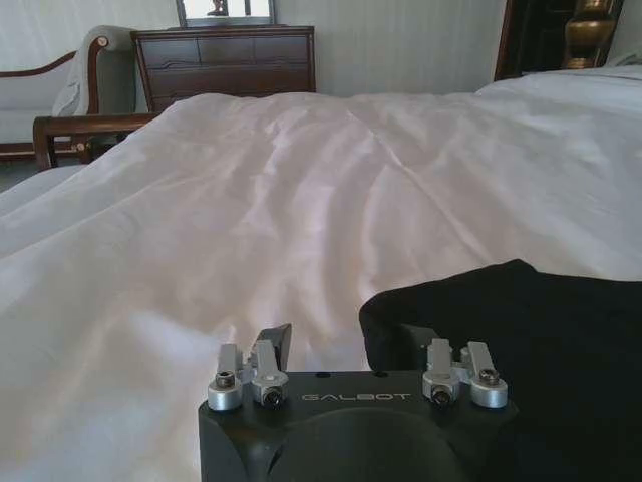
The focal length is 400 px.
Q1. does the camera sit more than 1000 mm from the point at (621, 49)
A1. yes

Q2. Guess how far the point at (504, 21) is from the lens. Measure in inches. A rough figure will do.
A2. 121 in, roughly.

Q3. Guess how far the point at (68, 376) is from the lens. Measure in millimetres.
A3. 218 mm.

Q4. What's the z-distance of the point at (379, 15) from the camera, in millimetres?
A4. That's 3017 mm.

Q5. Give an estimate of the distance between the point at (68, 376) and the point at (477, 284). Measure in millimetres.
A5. I'd say 260 mm.

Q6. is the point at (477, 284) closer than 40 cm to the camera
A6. yes

